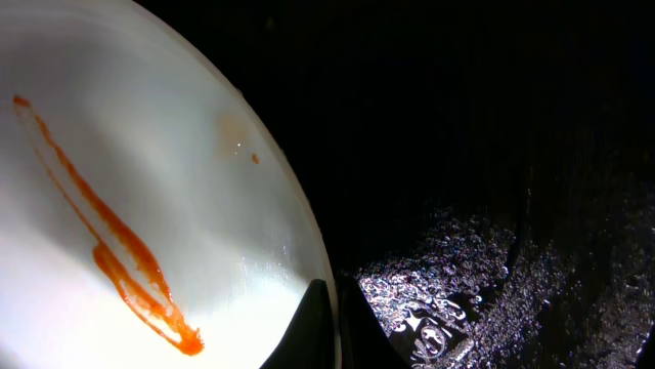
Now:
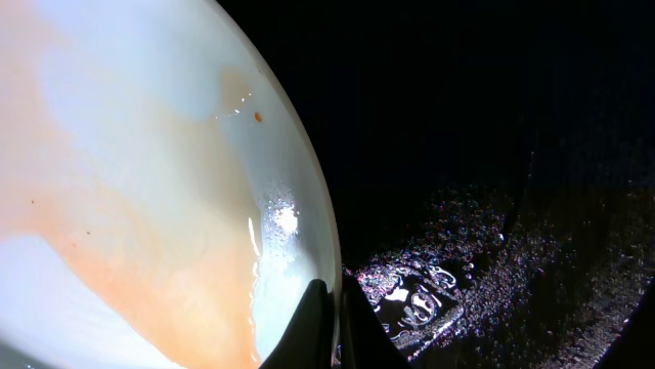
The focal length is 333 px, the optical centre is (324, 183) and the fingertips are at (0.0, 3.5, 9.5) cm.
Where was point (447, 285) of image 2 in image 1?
[456, 318]
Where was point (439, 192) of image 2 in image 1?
[442, 228]
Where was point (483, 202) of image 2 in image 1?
[485, 237]
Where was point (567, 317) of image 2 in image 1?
[578, 348]
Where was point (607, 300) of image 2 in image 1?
[617, 331]
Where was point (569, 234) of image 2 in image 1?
[572, 265]
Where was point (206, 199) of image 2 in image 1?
[210, 231]
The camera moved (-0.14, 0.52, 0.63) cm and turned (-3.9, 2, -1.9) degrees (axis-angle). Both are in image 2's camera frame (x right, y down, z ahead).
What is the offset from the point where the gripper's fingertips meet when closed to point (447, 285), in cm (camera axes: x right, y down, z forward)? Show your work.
Same point in image 1: (456, 318)
Lens distortion: small
With the camera's turn undone = (456, 318) rotated by (3.9, -2, 1.9) degrees = (436, 295)
Disparity in x = 436 − 447 = -11 px
Pixels from centre = 436 − 324 = 112 px
Depth = (focal length × move right − pixels from centre × move ahead) / disparity = (333 × (-0.14) − 112 × 0.63) / (-11) = (-46.62 − 70.56) / (-11) = -117.18 / (-11) = 10.7 cm
Right of the camera = (x − centre x) × depth / focal length = (447 − 324) × 10.7 / 333 = 4.0 cm
Down from the camera = (y − centre y) × depth / focal length = (285 − 183) × 10.7 / 333 = 3.3 cm
Offset = (right, down, depth) − fingertips = (4.0, 3.3, 10.7) − (0.0, 3.5, 9.5) = (4.0, -0.2, 1.2) cm
Between the fingers? maybe
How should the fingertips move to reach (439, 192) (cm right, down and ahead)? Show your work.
Same point in image 1: (442, 228)
Lens distortion: small
With the camera's turn undone = (442, 228) rotated by (3.9, -2, 1.9) degrees = (427, 208)
Disparity in y = 208 − 192 = 16 px
Pixels from centre = 208 − 183 = 25 px
Depth = (focal length × move down − pixels from centre × move ahead) / disparity = (333 × 0.52 − 25 × 0.63) / 16 = (173.16 − 15.75) / 16 = 157.41 / 16 = 9.8 cm
Right of the camera = (x − centre x) × depth / focal length = (439 − 324) × 9.8 / 333 = 3.4 cm
Down from the camera = (y − centre y) × depth / focal length = (192 − 183) × 9.8 / 333 = 0.3 cm
Offset = (right, down, depth) − fingertips = (3.4, 0.3, 9.8) − (0.0, 3.5, 9.5) = (3.4, -3.2, 0.3) cm
Between the fingers? no
